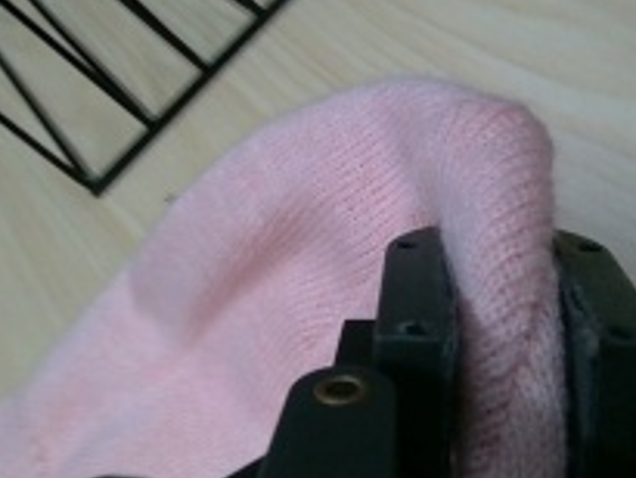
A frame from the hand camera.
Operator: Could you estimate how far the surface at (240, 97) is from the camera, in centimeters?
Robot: 26.1
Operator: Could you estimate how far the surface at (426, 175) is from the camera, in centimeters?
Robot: 11.4
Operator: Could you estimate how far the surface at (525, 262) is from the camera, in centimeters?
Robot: 8.6
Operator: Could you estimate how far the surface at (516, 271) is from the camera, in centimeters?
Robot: 8.5
